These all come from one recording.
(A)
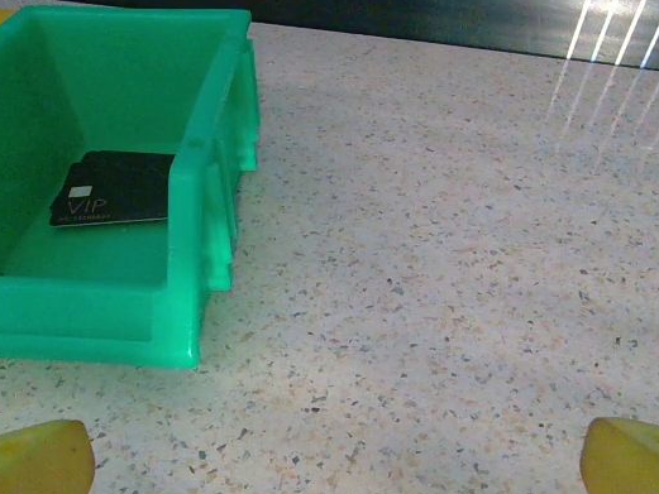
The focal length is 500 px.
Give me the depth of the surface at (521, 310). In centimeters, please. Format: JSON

{"value_cm": 21.6}

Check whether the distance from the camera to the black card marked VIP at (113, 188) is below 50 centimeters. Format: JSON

{"value": true}

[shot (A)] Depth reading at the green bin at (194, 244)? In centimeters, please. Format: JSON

{"value_cm": 16.1}

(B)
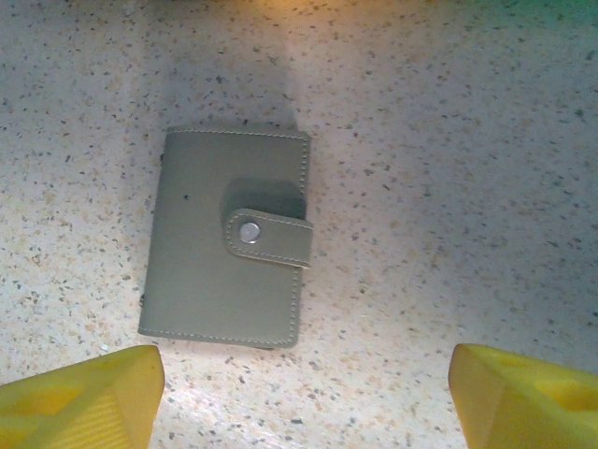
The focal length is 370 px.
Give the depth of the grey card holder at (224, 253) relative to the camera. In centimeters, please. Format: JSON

{"value_cm": 17.6}

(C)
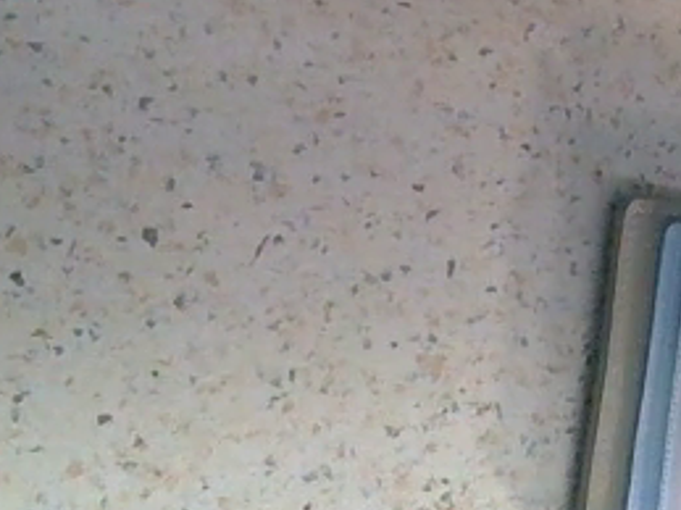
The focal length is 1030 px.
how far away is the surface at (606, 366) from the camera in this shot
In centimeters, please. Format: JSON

{"value_cm": 26.4}

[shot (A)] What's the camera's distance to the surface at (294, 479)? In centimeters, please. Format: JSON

{"value_cm": 16.5}

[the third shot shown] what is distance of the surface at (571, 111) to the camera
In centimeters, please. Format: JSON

{"value_cm": 25.8}

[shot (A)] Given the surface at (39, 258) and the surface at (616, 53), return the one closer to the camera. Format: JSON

{"value": "surface at (39, 258)"}

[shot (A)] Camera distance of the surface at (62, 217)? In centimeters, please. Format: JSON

{"value_cm": 24.3}

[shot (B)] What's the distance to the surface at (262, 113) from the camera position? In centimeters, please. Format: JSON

{"value_cm": 19.9}

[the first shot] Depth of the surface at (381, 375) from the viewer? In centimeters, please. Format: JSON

{"value_cm": 19.3}

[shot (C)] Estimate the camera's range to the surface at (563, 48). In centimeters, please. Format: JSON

{"value_cm": 25.5}

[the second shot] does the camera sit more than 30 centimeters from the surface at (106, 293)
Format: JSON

{"value": false}

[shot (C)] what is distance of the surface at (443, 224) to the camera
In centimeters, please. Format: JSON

{"value_cm": 25.1}

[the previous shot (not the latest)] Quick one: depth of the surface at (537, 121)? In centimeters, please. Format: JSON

{"value_cm": 18.5}

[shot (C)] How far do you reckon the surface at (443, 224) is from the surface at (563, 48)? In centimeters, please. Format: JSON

{"value_cm": 5.5}

